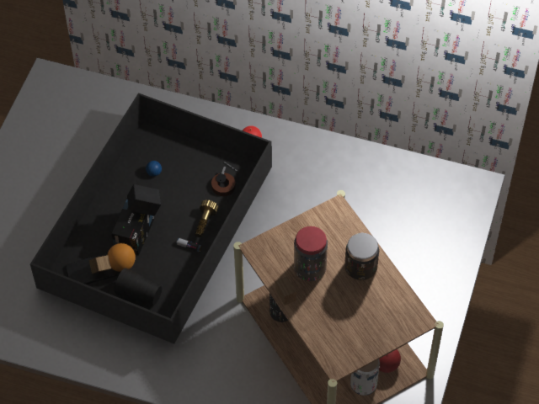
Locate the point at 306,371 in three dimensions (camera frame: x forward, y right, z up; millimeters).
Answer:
(3712, 91, -424)

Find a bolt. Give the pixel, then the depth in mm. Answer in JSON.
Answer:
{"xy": [207, 211], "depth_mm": 3944}

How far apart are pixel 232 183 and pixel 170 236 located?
0.746ft

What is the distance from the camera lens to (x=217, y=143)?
408.0 cm

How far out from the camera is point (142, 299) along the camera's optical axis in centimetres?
378.7

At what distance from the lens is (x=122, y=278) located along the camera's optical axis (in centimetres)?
378.9

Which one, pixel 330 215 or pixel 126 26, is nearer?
pixel 330 215

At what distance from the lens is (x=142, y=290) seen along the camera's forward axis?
377.9cm

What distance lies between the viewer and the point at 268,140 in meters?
3.968

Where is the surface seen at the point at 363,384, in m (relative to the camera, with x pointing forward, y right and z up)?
(3.619, 0.229, -0.444)

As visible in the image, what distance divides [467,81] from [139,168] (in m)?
0.942

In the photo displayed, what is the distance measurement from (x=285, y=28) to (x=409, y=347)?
101.3 centimetres

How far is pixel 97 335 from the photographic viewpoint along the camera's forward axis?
148.87 inches

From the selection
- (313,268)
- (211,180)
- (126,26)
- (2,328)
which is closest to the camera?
(313,268)

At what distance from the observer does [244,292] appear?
3849 millimetres

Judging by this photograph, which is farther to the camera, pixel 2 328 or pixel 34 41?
pixel 34 41

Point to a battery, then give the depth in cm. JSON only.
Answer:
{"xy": [189, 245], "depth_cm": 390.6}

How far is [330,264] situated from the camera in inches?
141.27

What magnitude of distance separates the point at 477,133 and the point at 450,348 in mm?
808
